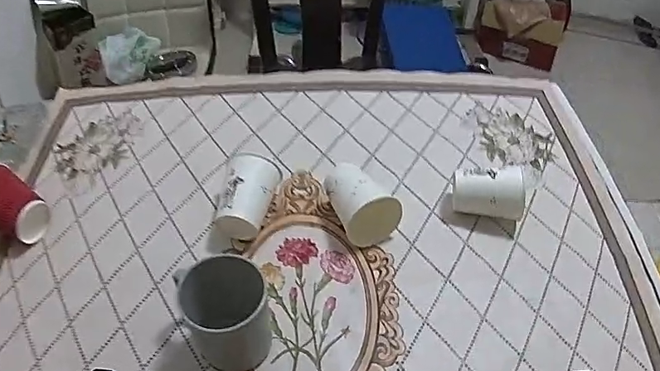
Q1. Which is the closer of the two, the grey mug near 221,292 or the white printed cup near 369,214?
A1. The grey mug.

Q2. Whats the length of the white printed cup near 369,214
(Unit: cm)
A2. 10.2cm.

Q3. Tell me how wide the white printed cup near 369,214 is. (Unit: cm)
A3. 6.1cm.

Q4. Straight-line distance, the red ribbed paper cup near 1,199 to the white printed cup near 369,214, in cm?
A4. 47.5cm.

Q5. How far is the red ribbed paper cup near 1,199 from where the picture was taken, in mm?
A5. 560mm.

